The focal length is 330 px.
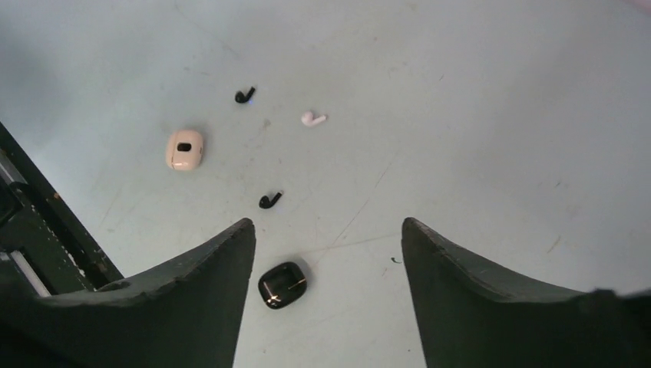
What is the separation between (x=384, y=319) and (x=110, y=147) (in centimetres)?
42.9

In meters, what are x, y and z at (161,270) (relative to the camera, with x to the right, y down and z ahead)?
(-0.045, 0.023, 0.089)

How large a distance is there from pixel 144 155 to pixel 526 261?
1.628 ft

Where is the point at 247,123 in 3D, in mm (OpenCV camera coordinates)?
(-108, -82, 442)

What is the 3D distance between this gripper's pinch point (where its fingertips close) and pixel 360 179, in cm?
26.5

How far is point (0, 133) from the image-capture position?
18.89 inches

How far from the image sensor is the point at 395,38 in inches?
17.62

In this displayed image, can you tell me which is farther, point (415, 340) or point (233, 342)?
point (415, 340)

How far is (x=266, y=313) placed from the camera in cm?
38.6

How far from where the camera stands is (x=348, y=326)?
0.374 metres

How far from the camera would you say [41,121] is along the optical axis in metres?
0.477

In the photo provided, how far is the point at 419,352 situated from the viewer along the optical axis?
1.183 feet

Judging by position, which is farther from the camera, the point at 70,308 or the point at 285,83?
the point at 285,83

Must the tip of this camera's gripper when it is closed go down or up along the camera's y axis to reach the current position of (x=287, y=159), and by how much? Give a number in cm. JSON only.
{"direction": "up", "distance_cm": 4.9}

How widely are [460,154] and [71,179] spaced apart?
521 mm

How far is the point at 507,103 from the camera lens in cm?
41.2

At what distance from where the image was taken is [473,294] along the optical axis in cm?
7.3

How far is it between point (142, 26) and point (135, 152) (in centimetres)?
20.2

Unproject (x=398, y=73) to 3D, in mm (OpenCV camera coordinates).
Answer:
(93, -146, 436)

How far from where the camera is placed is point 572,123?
0.399 metres

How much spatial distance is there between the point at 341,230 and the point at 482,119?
224 mm

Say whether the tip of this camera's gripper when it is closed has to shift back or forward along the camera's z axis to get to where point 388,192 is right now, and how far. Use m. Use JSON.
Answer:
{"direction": "forward", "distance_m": 0.253}

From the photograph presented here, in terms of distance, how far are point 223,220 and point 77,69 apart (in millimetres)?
336

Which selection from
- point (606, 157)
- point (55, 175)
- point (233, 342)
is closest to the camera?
point (233, 342)

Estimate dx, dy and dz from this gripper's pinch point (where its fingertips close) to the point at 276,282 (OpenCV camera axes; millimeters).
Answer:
(-57, 93, 222)

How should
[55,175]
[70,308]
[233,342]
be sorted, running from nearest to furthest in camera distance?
[70,308], [233,342], [55,175]

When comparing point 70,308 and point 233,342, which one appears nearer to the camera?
point 70,308
